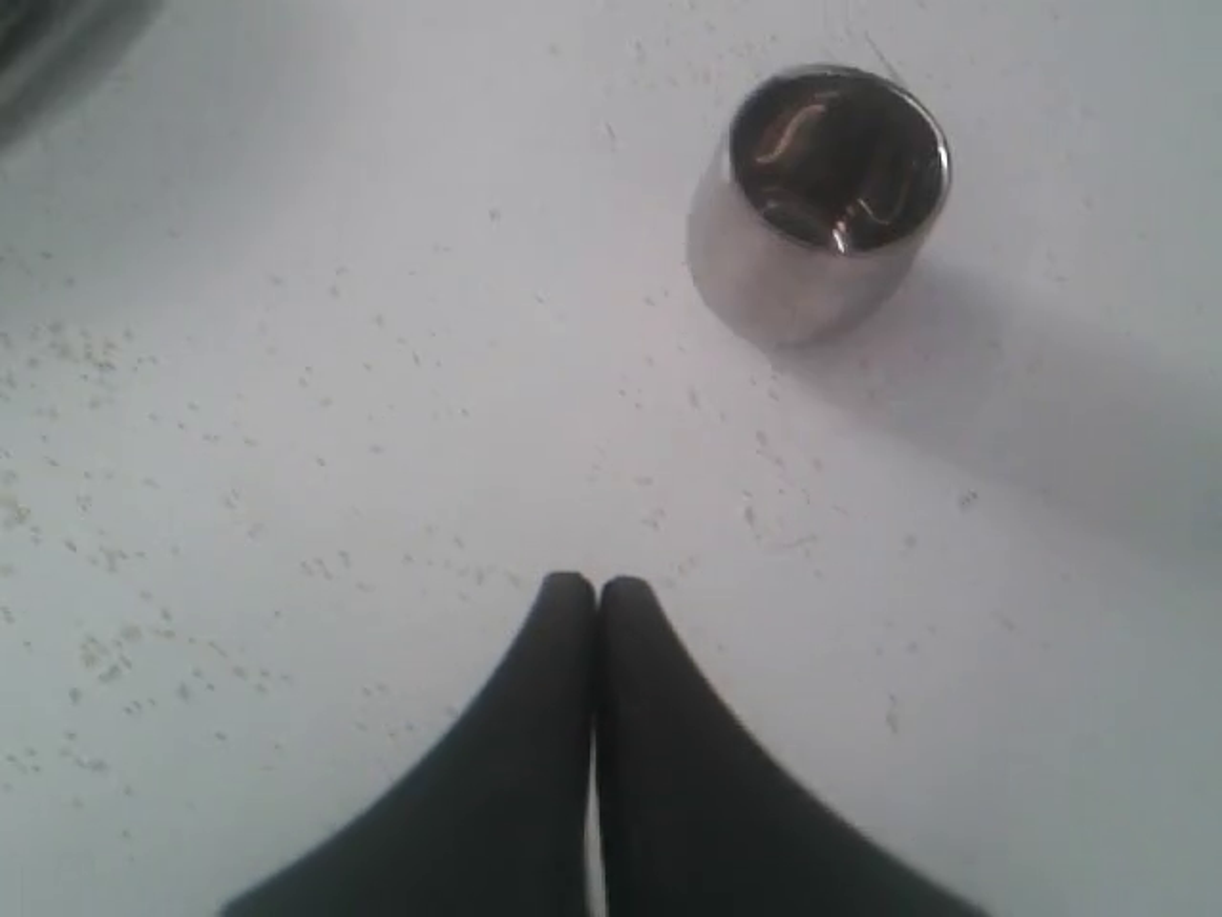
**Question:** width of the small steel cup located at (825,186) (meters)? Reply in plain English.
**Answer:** The width across the small steel cup located at (825,186) works out to 0.067 meters.

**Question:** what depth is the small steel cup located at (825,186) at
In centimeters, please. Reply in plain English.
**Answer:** Relative to the camera, the small steel cup located at (825,186) sits at a depth of 33.0 centimeters.

